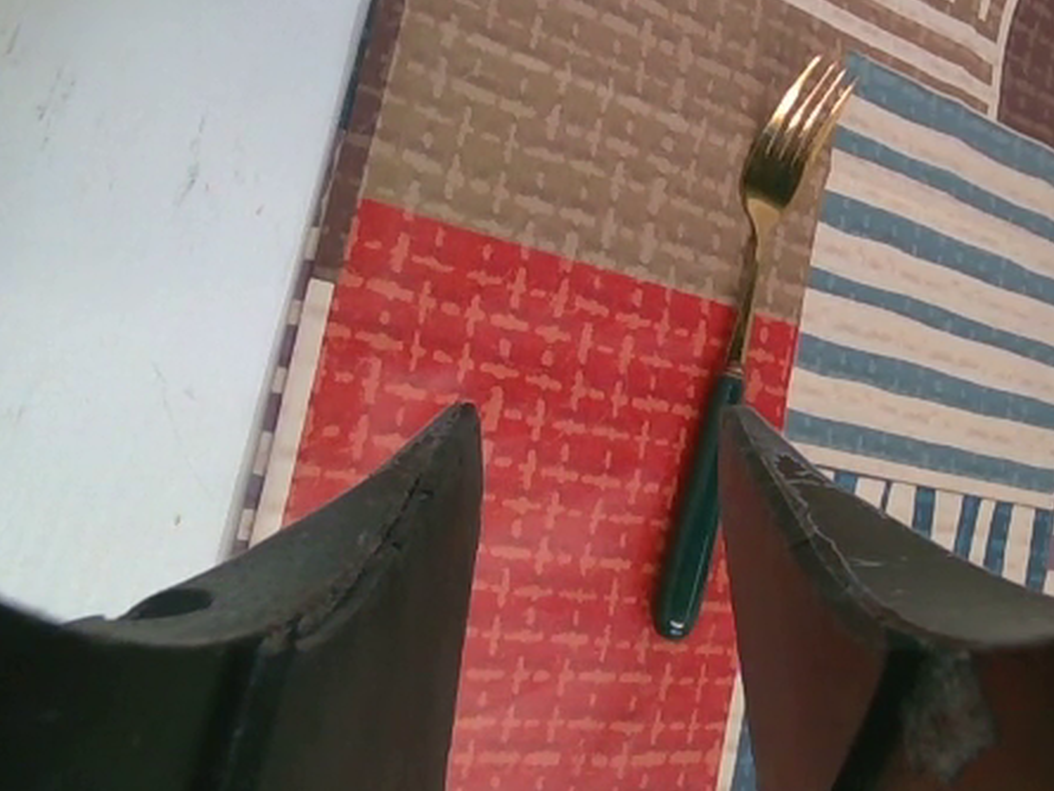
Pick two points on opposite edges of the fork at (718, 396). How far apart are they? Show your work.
Physical size ~ 19.7 cm
Edge pixels: (654, 616), (819, 57)
Apparent size = sqrt((819 - 654)**2 + (616 - 57)**2) = 583 px
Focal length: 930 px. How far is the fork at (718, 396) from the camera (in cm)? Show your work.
Distance = focal length * physical size / apparent size = 930 * 19.7 / 583 = 31.4 cm
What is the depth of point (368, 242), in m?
0.25
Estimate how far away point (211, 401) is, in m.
0.23
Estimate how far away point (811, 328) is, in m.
0.32
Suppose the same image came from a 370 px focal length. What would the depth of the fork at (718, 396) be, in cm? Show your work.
Distance = focal length * physical size / apparent size = 370 * 19.7 / 583 = 12.5 cm
